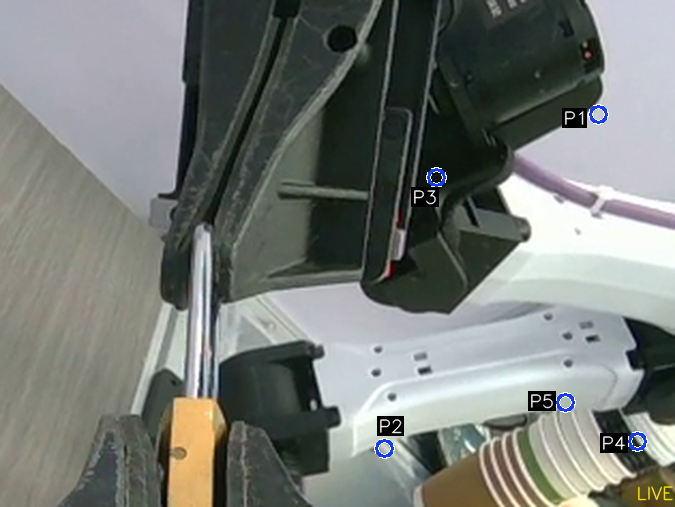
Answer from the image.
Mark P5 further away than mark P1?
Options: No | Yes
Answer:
No
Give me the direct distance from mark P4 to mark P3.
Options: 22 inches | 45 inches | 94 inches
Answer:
22 inches
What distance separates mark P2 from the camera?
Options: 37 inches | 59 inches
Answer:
37 inches
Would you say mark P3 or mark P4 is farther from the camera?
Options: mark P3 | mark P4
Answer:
mark P4
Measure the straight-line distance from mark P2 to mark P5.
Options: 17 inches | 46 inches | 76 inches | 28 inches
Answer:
17 inches
